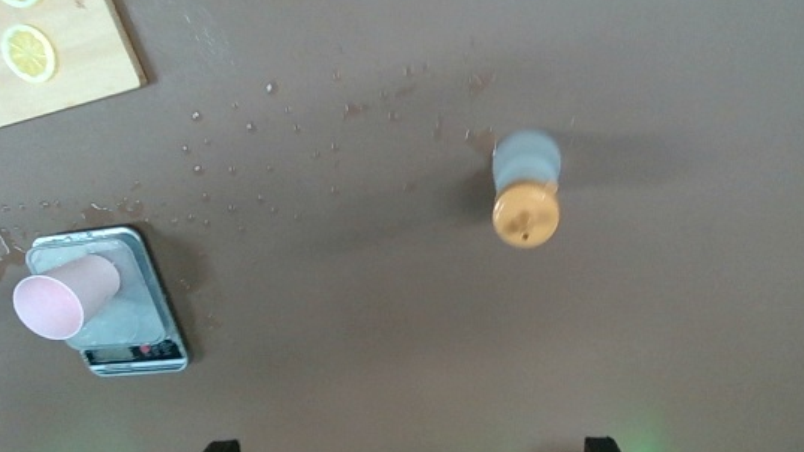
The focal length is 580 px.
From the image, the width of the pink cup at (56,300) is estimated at 7.3 centimeters.
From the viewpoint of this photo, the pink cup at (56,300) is 63.4 centimeters away.
